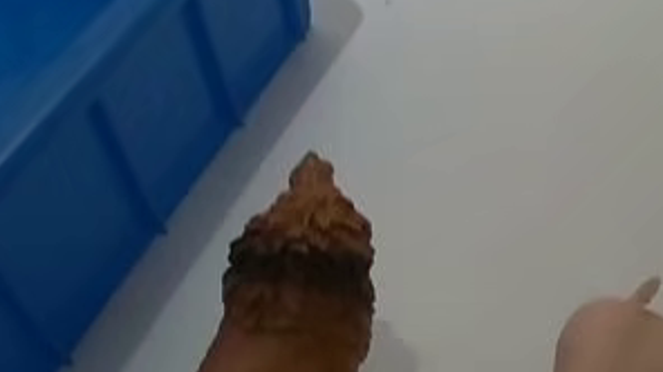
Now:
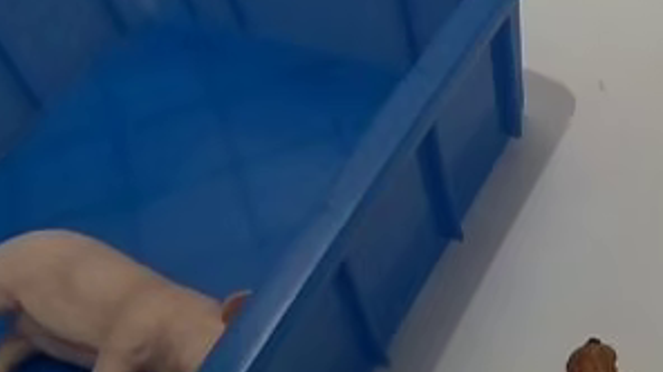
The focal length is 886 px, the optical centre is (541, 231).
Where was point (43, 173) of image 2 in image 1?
out of view
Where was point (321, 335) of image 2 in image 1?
[80, 183]
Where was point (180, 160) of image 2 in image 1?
out of view
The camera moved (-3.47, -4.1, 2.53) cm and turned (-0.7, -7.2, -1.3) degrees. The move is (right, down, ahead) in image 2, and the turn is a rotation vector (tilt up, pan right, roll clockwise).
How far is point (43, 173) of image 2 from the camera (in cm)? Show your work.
In image 1: out of view, so can't triangulate
Depth ≈ 29.3 cm
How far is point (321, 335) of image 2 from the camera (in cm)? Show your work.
In image 1: (80, 183)
Lens distortion: small
Without the rotation = (80, 183) rotated by (0.7, 7.2, 1.3) degrees = (214, 166)
Disparity in y = 166 - 335 = -169 px
Pixels from centre = 166 - 231 = -65 px
Depth = (focal length × move down - pixels from centre × move ahead) / disparity = (886 × (-4.1) - (-65) × 2.53) / (-169) = (-3632.6 - (-164.45)) / (-169) = -3468.15 / (-169) = 20.5 cm
